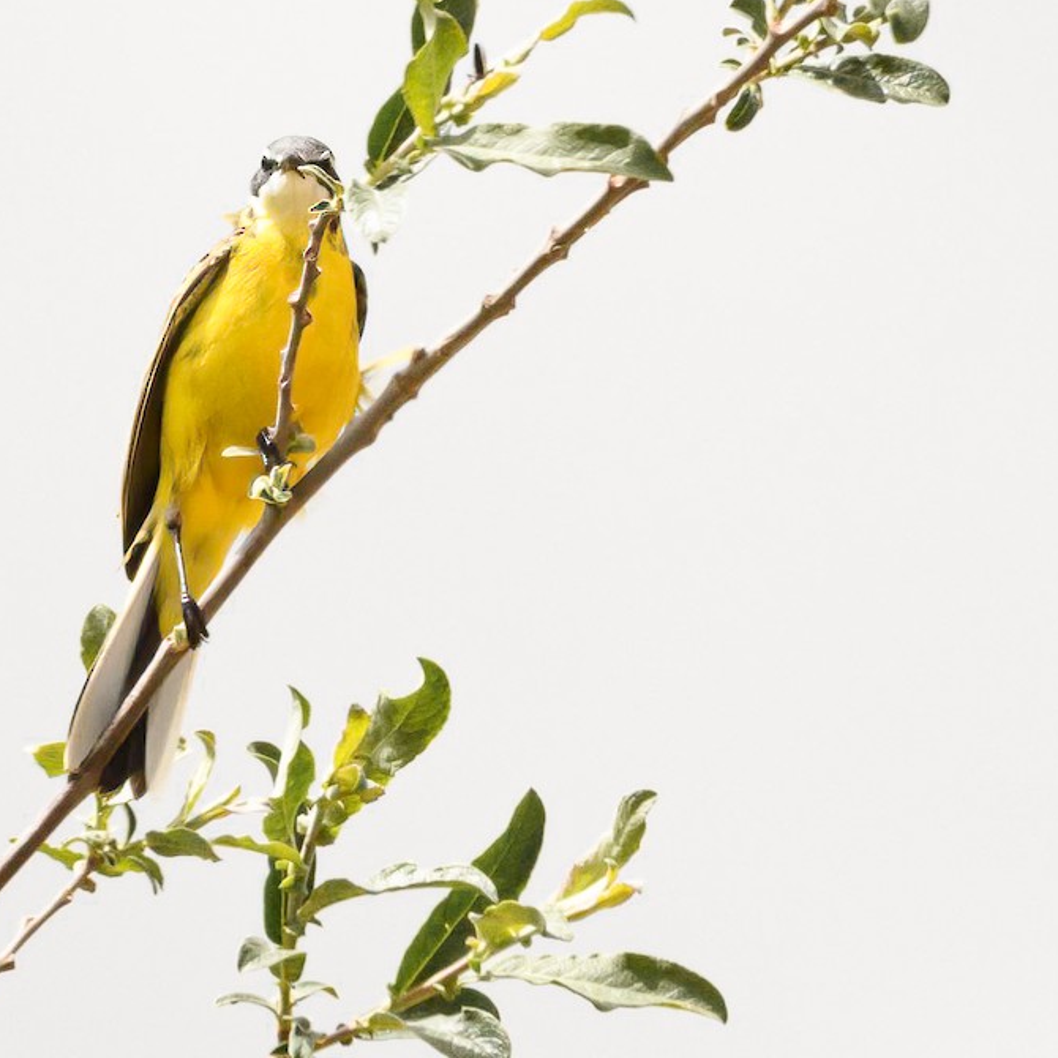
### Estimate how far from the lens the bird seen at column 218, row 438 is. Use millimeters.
Looks like 630 mm.

